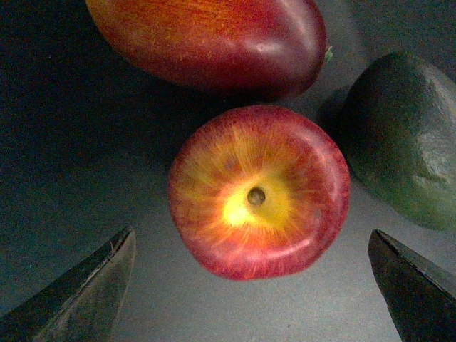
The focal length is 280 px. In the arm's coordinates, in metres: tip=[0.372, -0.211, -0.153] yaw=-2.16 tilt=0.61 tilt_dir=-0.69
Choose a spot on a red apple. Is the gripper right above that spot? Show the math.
Red apple: pixel (258, 191)
Where the gripper would land: (250, 238)
Offset right in the image ≈ 0.002 m
Offset up in the image ≈ 0.016 m
Image right, in the arm's axes = (cos(yaw), sin(yaw)) = (cos(-2.16), sin(-2.16)) = (-0.556, -0.831)
Image up, in the arm's axes = (-sin(yaw), cos(yaw)) = (0.831, -0.556)
Move = offset right × image right + offset up × image up = 0.002 × (-0.556, -0.831) + 0.016 × (0.831, -0.556) = (0.012, -0.011) m
New position = tip + move = (0.372, -0.211) + (0.012, -0.011) = (0.384, -0.222) m
Distance to move = √(0.012² + (-0.011)²) = 0.016 m
Lined up (within 0.02 m)? 0.016 < 0.02, so yes
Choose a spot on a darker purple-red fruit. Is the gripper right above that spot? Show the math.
Darker purple-red fruit: pixel (214, 39)
Where the gripper would land: (250, 238)
Offset right in the image ≈ -0.014 m
Offset up in the image ≈ 0.069 m
Image right, in the arm's axes = (cos(yaw), sin(yaw)) = (cos(-2.16), sin(-2.16)) = (-0.556, -0.831)
Image up, in the arm's axes = (-sin(yaw), cos(yaw)) = (0.831, -0.556)
Move = offset right × image right + offset up × image up = -0.014 × (-0.556, -0.831) + 0.069 × (0.831, -0.556) = (0.065, -0.027) m
New position = tip + move = (0.372, -0.211) + (0.065, -0.027) = (0.437, -0.238) m
Distance to move = √(0.065² + (-0.027)²) = 0.070 m
Lined up (within 0.02 m)? 0.070 ≥ 0.02, so no
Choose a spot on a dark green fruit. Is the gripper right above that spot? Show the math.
Dark green fruit: pixel (406, 136)
Where the gripper would land: (250, 238)
Offset right in the image ≈ 0.067 m
Offset up in the image ≈ 0.040 m
Image right, in the arm's axes = (cos(yaw), sin(yaw)) = (cos(-2.16), sin(-2.16)) = (-0.556, -0.831)
Image up, in the arm's axes = (-sin(yaw), cos(yaw)) = (0.831, -0.556)
Move = offset right × image right + offset up × image up = 0.067 × (-0.556, -0.831) + 0.040 × (0.831, -0.556) = (-0.004, -0.078) m
New position = tip + move = (0.372, -0.211) + (-0.004, -0.078) = (0.368, -0.289) m
Distance to move = √((-0.004)² + (-0.078)²) = 0.078 m
Lined up (within 0.02 m)? 0.078 ≥ 0.02, so no
